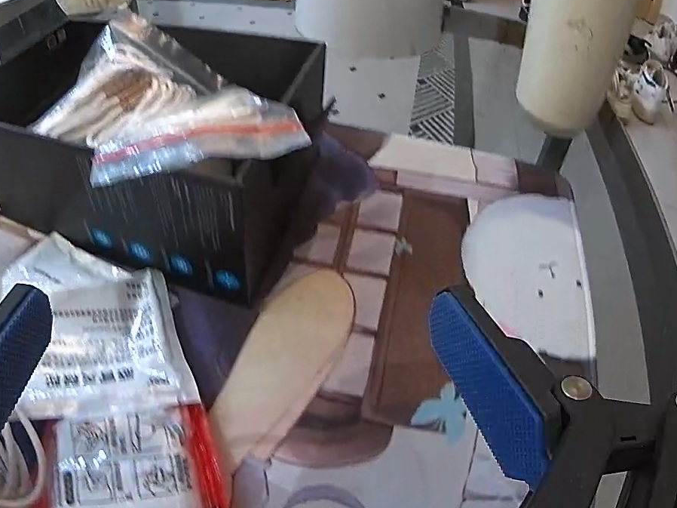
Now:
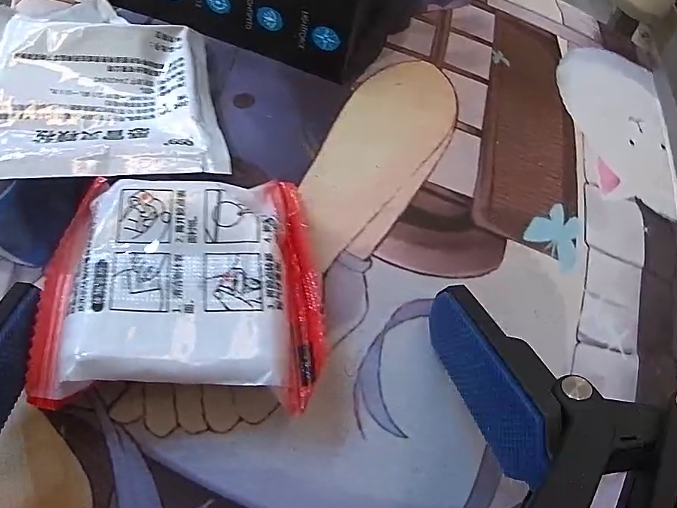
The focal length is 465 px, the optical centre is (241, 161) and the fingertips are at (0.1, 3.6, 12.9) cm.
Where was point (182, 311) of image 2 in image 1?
[125, 498]
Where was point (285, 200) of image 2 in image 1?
[191, 416]
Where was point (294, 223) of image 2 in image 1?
[199, 433]
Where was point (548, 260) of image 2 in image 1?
[433, 437]
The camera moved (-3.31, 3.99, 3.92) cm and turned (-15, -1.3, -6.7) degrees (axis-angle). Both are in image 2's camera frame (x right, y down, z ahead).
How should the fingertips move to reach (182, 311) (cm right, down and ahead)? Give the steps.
Match in image 1: (125, 498)
Lens distortion: too large to triangulate
Depth ≈ 9.3 cm
Right of the camera = (x − centre x) × depth ÷ focal length = (182 − 241) × 9.3 ÷ 465 = -1.2 cm
Down from the camera = (y − centre y) × depth ÷ focal length = (311 − 161) × 9.3 ÷ 465 = 3.0 cm
From the fingertips = (right, down, depth) − fingertips = (-1.2, 3.0, 9.3) − (0.1, 3.6, 12.9) = (-1.3, -0.6, -3.6) cm
Between the fingers? maybe
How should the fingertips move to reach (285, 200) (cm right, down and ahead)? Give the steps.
Match in image 1: (191, 416)
Lens distortion: too large to triangulate
Depth ≈ 12.2 cm
Right of the camera = (x − centre x) × depth ÷ focal length = (285 − 241) × 12.2 ÷ 465 = 1.2 cm
Down from the camera = (y − centre y) × depth ÷ focal length = (200 − 161) × 12.2 ÷ 465 = 1.0 cm
From the fingertips = (right, down, depth) − fingertips = (1.2, 1.0, 12.2) − (0.1, 3.6, 12.9) = (1.1, -2.6, -0.7) cm
Between the fingers? no
